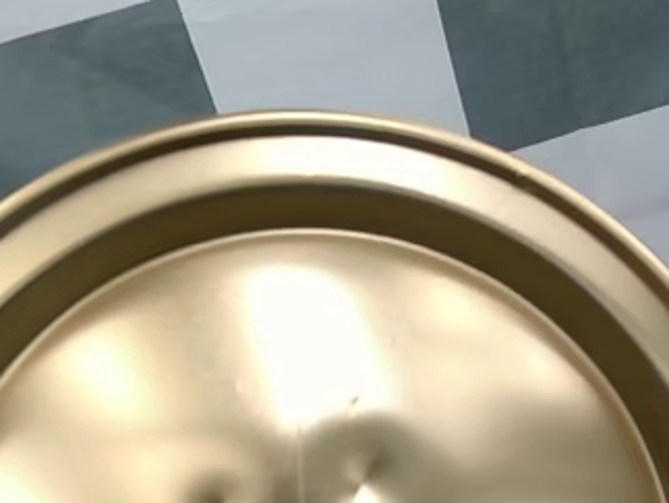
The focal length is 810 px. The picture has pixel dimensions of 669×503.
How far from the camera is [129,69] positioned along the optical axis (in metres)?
0.533

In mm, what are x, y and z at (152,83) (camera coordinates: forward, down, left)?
(536, -105, 114)

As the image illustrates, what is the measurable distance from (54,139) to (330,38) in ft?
0.613

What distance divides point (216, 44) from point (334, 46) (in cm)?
7.5

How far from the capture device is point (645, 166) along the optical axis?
559 mm

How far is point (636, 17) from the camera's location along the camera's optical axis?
1.748 ft

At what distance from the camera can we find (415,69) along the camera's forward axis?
1.777 ft

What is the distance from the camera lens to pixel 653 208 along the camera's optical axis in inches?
22.32

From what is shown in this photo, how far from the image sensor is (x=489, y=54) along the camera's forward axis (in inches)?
21.24

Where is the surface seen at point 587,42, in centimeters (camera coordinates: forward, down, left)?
(53.7, -13.7, -16.7)

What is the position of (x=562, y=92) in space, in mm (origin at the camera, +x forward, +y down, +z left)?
(546, -107, -154)

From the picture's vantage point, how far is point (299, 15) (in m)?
0.532

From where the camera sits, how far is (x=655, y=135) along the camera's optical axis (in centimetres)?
55.3

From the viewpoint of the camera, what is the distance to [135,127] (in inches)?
21.25

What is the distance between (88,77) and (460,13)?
0.240 m
